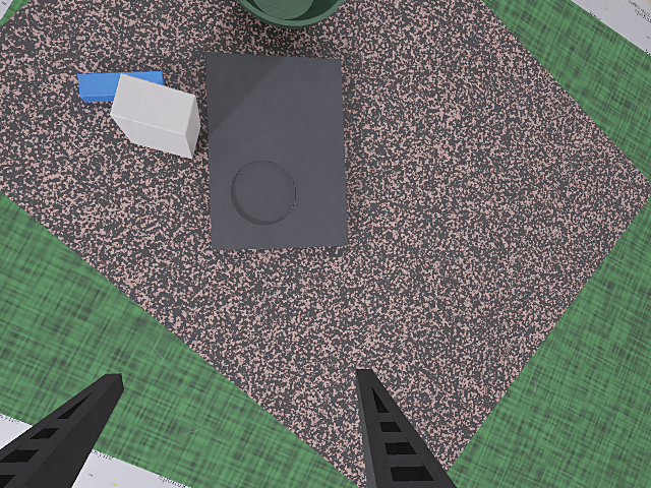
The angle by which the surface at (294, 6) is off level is 0 degrees.
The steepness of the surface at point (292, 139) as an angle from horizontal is 0 degrees.
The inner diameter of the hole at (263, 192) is 0.05 metres.
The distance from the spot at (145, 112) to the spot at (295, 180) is 0.13 metres.
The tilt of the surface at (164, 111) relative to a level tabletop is 0 degrees.
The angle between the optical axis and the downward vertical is 12 degrees.
